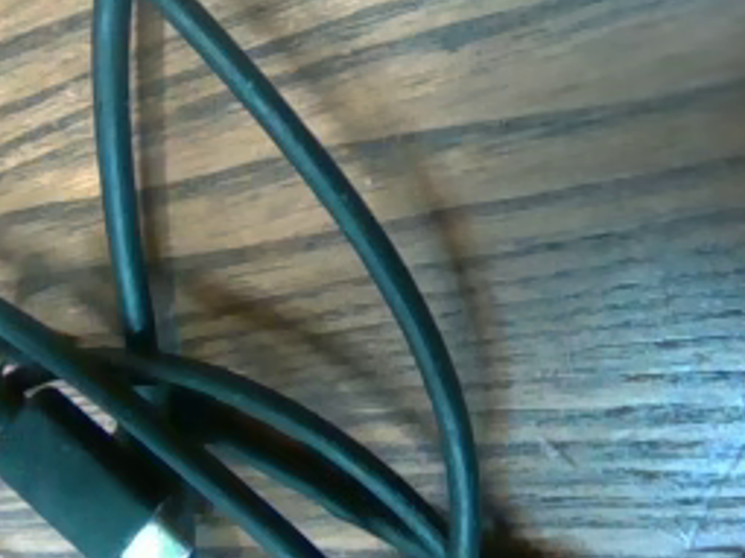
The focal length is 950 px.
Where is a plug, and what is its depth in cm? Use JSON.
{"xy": [83, 477], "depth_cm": 11.6}
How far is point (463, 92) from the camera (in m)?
0.09
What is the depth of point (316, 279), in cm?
10.9
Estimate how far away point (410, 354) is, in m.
0.11
